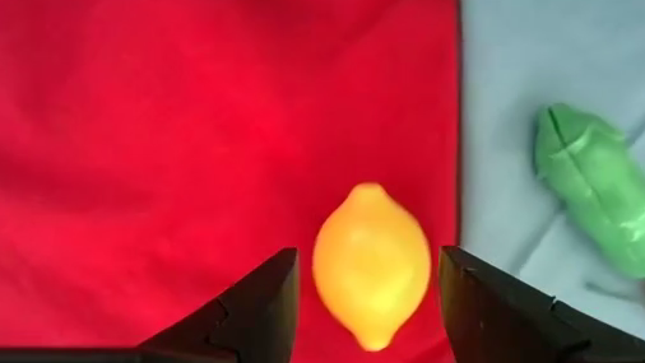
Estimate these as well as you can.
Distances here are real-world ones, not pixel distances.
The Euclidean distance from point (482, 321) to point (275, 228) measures 10.9 cm.
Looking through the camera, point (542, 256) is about 18.3 cm away.
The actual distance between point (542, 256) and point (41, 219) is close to 20.5 cm.
